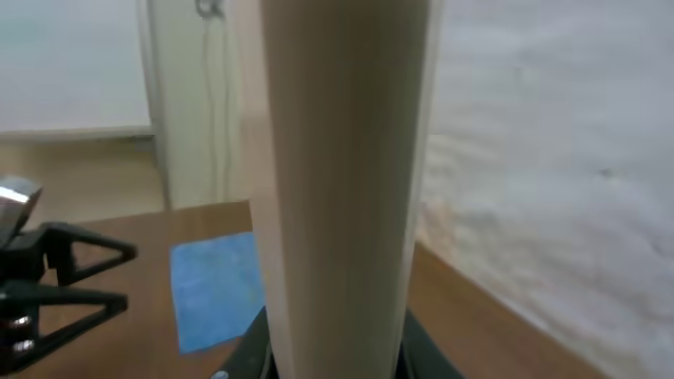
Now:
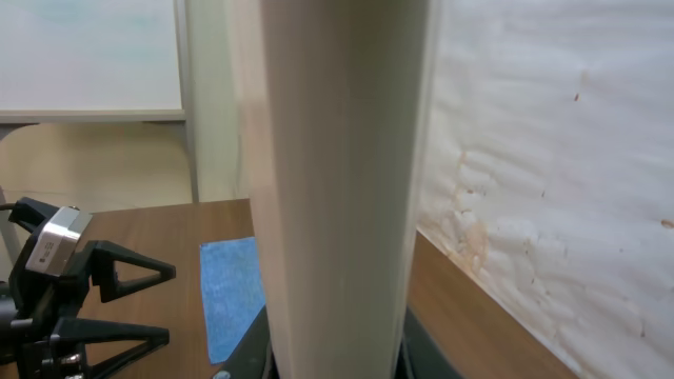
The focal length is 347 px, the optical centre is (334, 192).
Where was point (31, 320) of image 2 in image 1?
out of view
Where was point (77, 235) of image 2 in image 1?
[25, 198]
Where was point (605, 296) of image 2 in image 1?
[562, 253]
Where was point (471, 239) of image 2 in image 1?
[439, 221]
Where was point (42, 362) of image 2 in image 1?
out of view
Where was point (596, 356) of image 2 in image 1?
[561, 312]
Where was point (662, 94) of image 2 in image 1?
[589, 57]
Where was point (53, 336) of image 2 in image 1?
[1, 295]
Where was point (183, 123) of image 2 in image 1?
[151, 138]
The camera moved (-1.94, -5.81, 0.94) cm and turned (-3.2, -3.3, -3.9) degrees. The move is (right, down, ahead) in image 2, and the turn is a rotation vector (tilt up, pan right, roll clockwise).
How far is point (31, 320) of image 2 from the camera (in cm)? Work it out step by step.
In image 1: out of view, so can't triangulate
Depth ≈ 26.8 cm
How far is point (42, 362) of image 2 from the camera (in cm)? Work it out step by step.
In image 1: out of view, so can't triangulate
Depth ≈ 25.8 cm
